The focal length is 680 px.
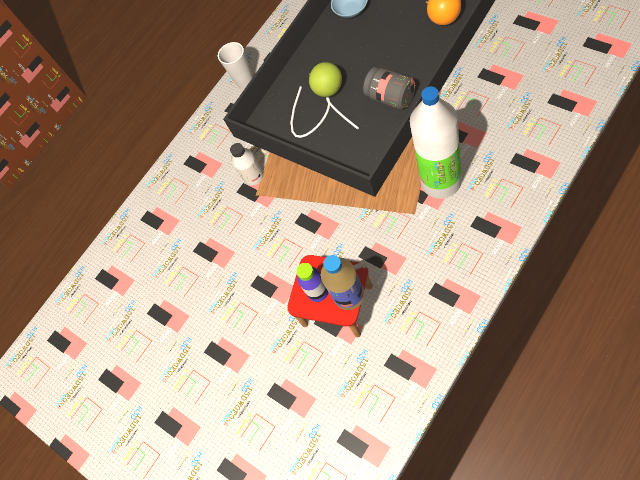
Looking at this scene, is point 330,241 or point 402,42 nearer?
point 330,241

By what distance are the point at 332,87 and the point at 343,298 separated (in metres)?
0.577

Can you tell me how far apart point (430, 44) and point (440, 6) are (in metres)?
0.091

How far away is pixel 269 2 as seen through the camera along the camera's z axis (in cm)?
268.3

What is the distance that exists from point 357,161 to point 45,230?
56.15 inches

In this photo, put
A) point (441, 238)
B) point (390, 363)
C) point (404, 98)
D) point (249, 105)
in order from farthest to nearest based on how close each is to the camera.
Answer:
point (249, 105)
point (404, 98)
point (441, 238)
point (390, 363)

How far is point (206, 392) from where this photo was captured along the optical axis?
1.386 metres

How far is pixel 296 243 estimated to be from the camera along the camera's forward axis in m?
1.485

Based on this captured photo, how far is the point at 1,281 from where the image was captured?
2.401 metres

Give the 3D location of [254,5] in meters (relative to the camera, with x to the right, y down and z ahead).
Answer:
(-0.261, -0.935, 2.694)

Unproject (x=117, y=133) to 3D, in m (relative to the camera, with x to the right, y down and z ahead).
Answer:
(-0.771, -0.405, 2.572)

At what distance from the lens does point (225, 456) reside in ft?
4.334

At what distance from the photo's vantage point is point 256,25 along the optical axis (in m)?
2.646

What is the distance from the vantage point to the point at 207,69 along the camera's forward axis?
8.551ft

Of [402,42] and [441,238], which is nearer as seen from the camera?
[441,238]

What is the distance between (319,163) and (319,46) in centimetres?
38.1

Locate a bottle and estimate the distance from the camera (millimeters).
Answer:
(246,164), 1500 millimeters

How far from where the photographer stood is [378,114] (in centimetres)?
157.6
